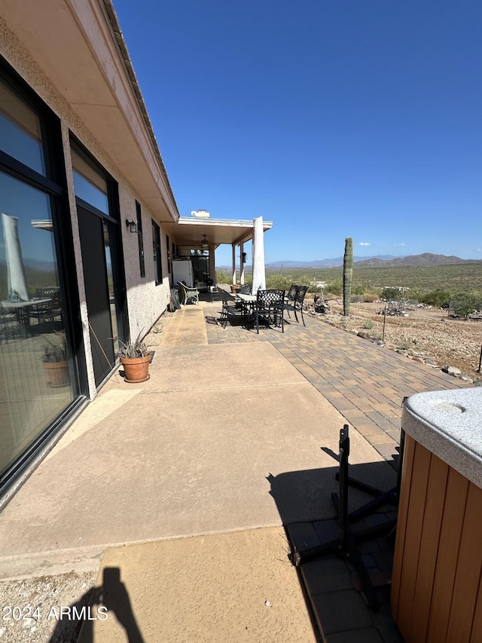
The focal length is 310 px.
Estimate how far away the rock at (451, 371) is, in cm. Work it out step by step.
Edges: (441, 368), (461, 373)
Physical span ≈ 31.4 cm
Span in the image = √((461 − 441)² + (373 − 368)²) = 21 px
Distance = focal length × physical span ÷ span in the image = 310 × 31.4 ÷ 21 = 463.5 cm
